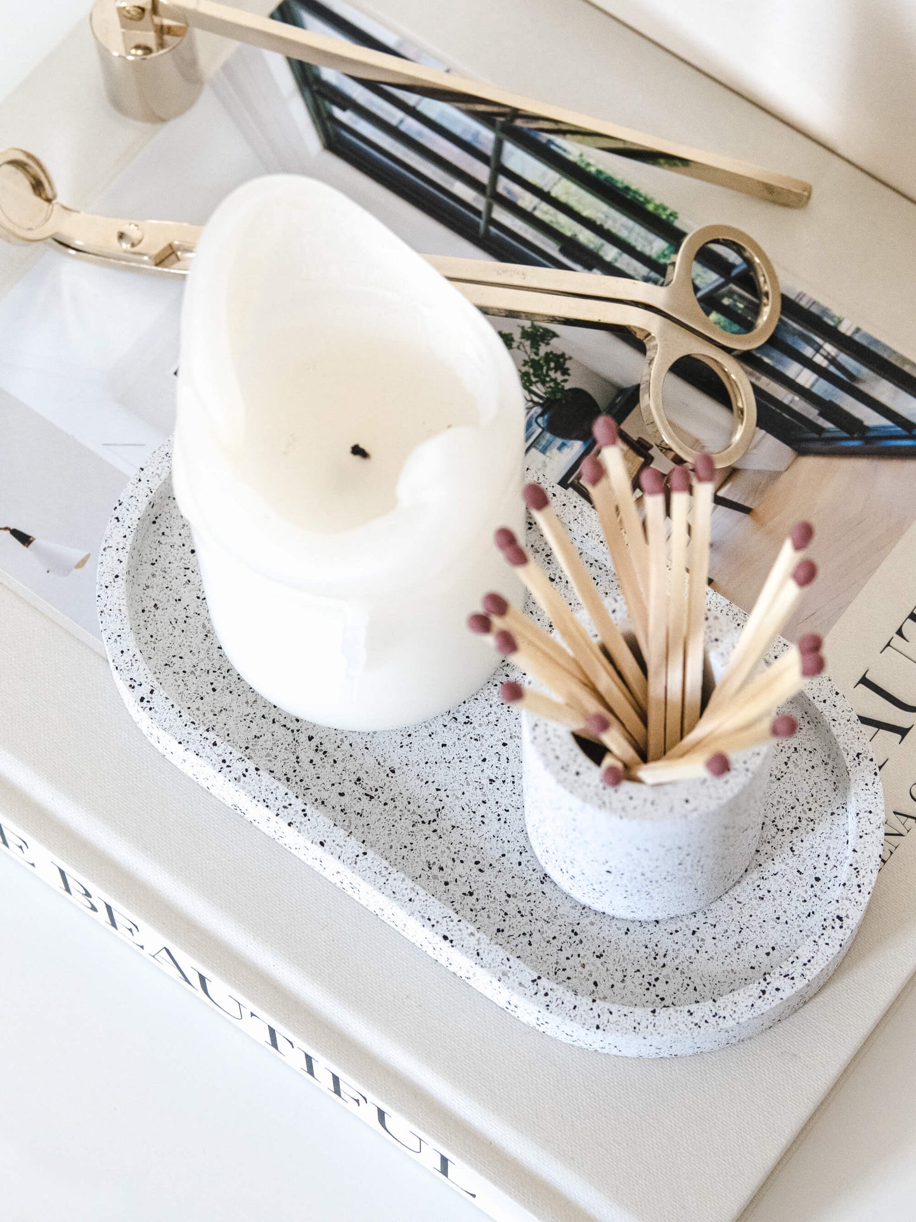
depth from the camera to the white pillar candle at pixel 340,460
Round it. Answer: Approximately 44 centimeters
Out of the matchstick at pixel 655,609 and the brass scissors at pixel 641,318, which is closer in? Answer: The matchstick
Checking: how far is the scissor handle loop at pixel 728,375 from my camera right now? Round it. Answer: Approximately 52 centimeters
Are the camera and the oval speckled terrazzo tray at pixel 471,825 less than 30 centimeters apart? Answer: Nope
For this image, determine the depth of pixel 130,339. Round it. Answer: Approximately 55 centimeters
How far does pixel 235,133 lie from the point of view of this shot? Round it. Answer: Approximately 57 centimeters
